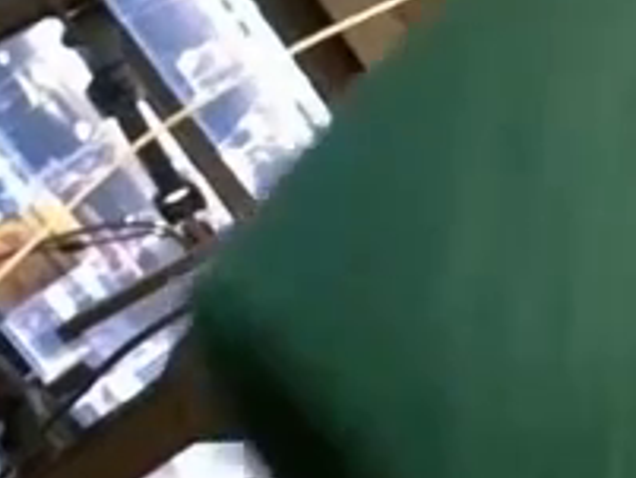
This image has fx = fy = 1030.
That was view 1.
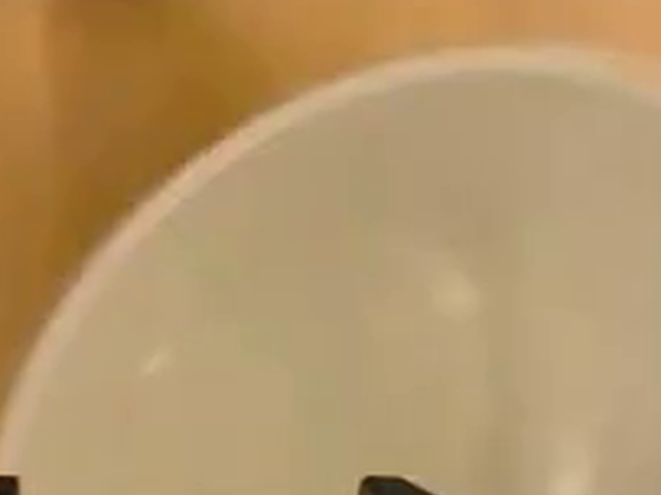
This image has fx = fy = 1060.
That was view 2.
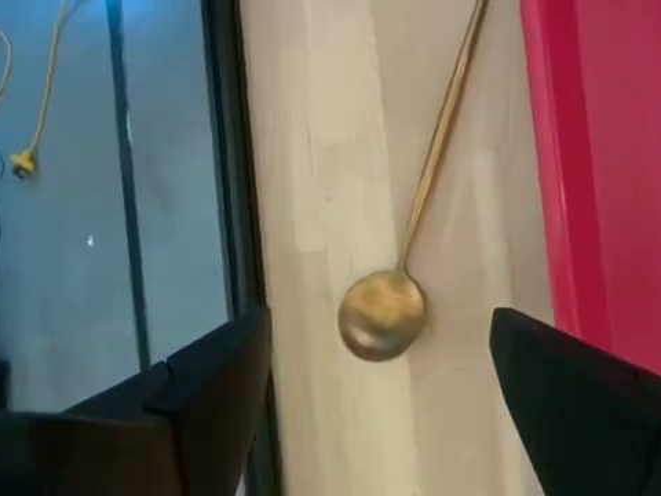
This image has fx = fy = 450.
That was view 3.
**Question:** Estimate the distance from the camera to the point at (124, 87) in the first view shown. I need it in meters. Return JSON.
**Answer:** {"result_m": 1.35}

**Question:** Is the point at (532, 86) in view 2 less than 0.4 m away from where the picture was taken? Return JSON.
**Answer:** {"result": true}

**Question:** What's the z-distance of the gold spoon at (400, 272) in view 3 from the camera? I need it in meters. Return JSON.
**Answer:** {"result_m": 0.26}

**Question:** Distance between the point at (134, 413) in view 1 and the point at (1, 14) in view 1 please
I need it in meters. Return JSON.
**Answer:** {"result_m": 0.66}

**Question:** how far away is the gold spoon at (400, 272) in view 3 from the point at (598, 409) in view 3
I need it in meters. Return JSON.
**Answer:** {"result_m": 0.19}

